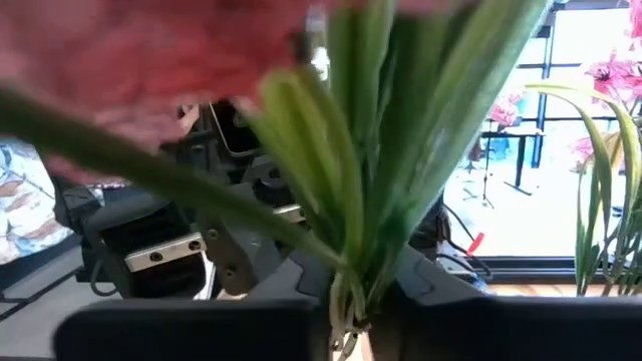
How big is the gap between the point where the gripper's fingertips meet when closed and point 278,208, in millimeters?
80

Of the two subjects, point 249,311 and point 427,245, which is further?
point 427,245

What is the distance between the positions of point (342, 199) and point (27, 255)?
2.75m

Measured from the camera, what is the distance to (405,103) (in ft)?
0.22

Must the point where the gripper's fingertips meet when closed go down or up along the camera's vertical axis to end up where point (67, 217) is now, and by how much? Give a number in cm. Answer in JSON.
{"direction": "down", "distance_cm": 5.0}

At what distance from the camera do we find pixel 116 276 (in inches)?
6.50

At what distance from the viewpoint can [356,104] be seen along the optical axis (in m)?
0.07

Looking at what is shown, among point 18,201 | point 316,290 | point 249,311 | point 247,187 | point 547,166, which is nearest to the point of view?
point 249,311

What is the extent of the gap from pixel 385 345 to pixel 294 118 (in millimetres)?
54

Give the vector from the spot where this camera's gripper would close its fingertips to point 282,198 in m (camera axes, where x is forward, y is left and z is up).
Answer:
(0.075, 0.031, 0.007)

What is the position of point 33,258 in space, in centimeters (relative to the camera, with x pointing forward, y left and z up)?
(209.1, 185.0, -52.1)

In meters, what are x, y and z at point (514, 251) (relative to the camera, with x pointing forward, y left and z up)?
(0.665, -0.401, -0.150)

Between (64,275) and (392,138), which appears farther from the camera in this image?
(64,275)

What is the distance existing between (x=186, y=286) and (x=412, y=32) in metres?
0.18

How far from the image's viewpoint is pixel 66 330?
0.03 m

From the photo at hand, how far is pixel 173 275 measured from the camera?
17.9cm

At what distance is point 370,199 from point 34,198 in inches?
108.47

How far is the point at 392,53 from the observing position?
2.49 inches

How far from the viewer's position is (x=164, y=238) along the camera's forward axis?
0.563ft

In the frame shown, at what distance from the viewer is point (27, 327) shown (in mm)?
1624

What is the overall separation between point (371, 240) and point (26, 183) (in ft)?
8.98

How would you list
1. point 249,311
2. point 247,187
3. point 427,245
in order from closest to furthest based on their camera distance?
point 249,311 < point 247,187 < point 427,245

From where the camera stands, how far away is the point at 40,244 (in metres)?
2.12

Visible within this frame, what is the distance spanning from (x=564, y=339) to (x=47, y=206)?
2.84 m

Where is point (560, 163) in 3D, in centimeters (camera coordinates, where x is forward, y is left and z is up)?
(399.3, -298.3, 17.4)

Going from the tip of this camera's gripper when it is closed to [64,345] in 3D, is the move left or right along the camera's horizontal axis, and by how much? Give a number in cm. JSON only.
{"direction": "left", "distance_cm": 3.8}

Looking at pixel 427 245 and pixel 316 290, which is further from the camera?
pixel 427 245
